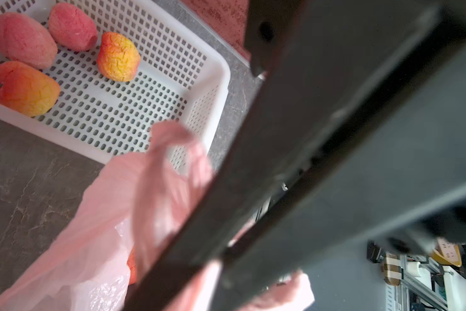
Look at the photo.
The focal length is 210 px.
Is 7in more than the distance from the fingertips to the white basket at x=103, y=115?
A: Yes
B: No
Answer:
B
